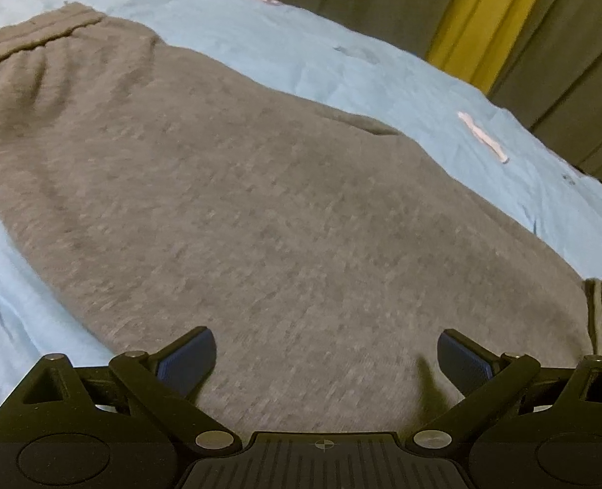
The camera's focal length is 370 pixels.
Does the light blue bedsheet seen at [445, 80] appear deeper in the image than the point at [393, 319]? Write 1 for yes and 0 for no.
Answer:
1
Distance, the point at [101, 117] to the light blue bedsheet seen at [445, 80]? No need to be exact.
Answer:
47 centimetres
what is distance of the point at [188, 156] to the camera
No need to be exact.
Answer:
21 centimetres
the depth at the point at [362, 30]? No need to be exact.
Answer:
107 centimetres
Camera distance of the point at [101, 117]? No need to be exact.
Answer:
21 centimetres
